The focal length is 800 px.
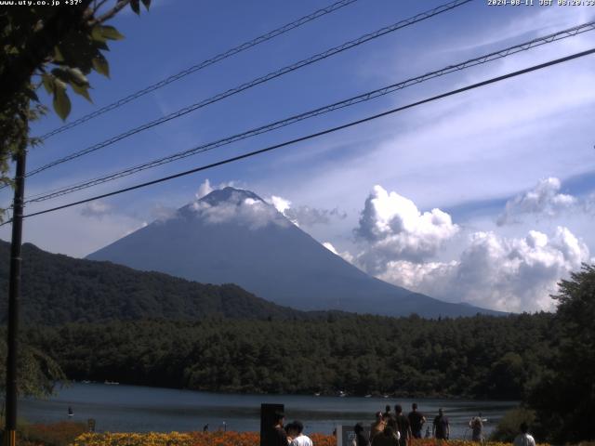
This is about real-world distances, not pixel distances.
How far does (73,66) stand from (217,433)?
16282 millimetres

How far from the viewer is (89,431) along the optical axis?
22047mm

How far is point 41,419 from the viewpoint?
148 feet

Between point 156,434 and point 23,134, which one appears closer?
point 23,134

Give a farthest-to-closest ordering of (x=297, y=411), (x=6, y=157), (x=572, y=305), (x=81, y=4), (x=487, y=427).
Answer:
(x=297, y=411)
(x=487, y=427)
(x=572, y=305)
(x=6, y=157)
(x=81, y=4)

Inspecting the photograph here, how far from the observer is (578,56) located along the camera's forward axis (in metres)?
8.26

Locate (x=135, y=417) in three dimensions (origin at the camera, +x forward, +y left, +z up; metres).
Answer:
(49.69, 10.13, -12.16)

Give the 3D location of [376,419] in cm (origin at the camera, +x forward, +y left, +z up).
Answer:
(1330, -133, -329)

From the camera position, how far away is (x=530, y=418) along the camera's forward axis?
29.7 metres

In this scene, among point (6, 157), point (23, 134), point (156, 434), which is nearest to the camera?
point (23, 134)

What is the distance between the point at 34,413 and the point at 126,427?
17083mm

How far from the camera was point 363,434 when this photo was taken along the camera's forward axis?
532 inches

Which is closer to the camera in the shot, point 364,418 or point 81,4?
point 81,4

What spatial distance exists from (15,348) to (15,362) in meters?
0.32

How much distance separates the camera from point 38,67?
12.0 feet

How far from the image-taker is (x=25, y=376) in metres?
20.0

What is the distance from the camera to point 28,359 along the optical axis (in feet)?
67.1

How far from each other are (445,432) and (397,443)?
31.0ft

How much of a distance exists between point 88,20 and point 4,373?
18730mm

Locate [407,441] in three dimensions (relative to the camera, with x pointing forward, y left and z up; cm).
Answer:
(1494, -207, -411)

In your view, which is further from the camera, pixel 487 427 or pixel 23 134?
pixel 487 427

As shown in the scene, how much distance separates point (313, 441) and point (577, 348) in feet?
51.7

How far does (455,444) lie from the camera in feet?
57.1
